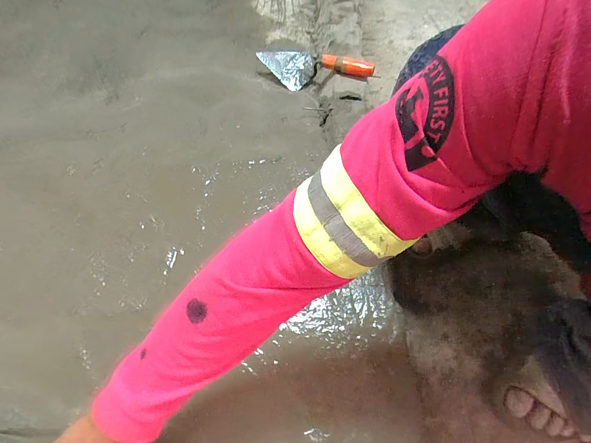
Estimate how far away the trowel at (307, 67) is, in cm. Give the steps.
Edges: (264, 64), (375, 65)
Physical size ~ 29.8 cm
Apparent size = sqrt((375 - 264)**2 + (65 - 64)**2) = 111 px
Focal length ~ 300 px
Distance = focal length * physical size / apparent size = 300 * 29.8 / 111 = 80.5 cm
